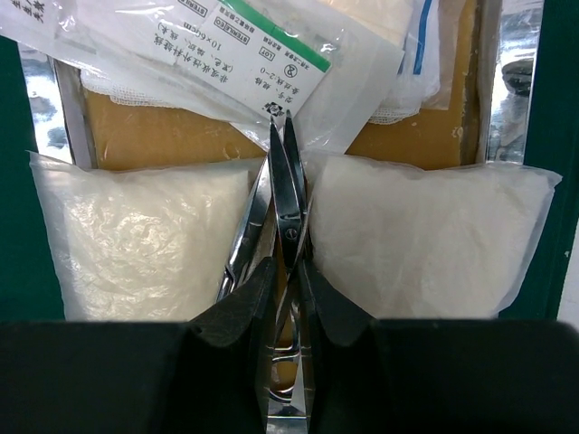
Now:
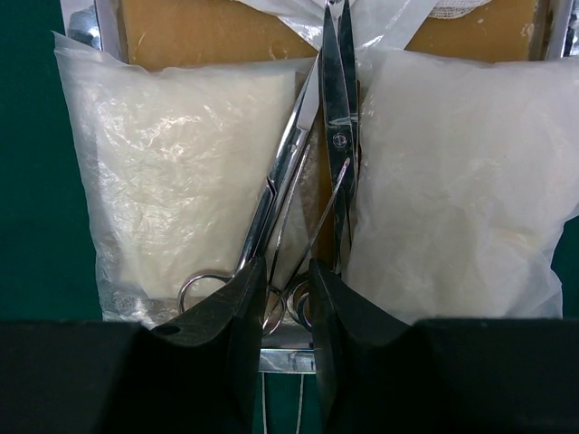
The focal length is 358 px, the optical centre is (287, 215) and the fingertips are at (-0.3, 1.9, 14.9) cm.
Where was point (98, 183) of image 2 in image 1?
[70, 276]
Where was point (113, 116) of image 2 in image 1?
[82, 219]
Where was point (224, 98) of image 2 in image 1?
[182, 199]
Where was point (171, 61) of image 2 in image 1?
[135, 162]
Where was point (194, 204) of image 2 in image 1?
[158, 292]
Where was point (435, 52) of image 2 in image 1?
[373, 155]
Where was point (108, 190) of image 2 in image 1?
[79, 281]
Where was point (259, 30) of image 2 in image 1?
[213, 133]
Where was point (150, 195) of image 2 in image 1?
[117, 285]
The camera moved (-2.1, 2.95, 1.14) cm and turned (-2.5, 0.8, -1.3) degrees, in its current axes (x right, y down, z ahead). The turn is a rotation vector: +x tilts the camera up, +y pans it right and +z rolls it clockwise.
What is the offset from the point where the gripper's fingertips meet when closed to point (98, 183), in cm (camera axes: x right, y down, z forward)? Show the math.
In image 1: (70, 276)
Lens distortion: small
Without the rotation = (70, 276) rotated by (2.5, -0.8, 1.3) degrees = (63, 255)
Shift in y = 255 − 183 = 72 px
Pixels from centre = 255 − 215 = 40 px
Depth = (focal length × move down − pixels from centre × move ahead) / shift = (358 × 2.95 − 40 × 1.14) / 72 = (1056.1 − 45.6) / 72 = 1010.5 / 72 = 14.0 cm
Right of the camera = (x − centre x) × depth / focal length = (98 − 287) × 14.0 / 358 = -7.4 cm
Down from the camera = (y − centre y) × depth / focal length = (183 − 215) × 14.0 / 358 = -1.3 cm
Offset = (right, down, depth) − fingertips = (-7.4, -1.3, 14.0) − (-0.3, 1.9, 14.9) = (-7.1, -3.2, -0.9) cm
Between the fingers? no
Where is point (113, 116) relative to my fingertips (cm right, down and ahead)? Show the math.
In image 1: (82, 219)
Lens distortion: small
Without the rotation = (82, 219) rotated by (2.5, -0.8, 1.3) degrees = (75, 199)
Shift in y = 199 − 116 = 83 px
Pixels from centre = 199 − 215 = -16 px
Depth = (focal length × move down − pixels from centre × move ahead) / shift = (358 × 2.95 − (-16) × 1.14) / 83 = (1056.1 − (-18.24)) / 83 = 1074.34 / 83 = 12.9 cm
Right of the camera = (x − centre x) × depth / focal length = (113 − 287) × 12.9 / 358 = -6.3 cm
Down from the camera = (y − centre y) × depth / focal length = (116 − 215) × 12.9 / 358 = -3.6 cm
Offset = (right, down, depth) − fingertips = (-6.3, -3.6, 12.9) − (-0.3, 1.9, 14.9) = (-6.0, -5.5, -2.0) cm
Between the fingers? no
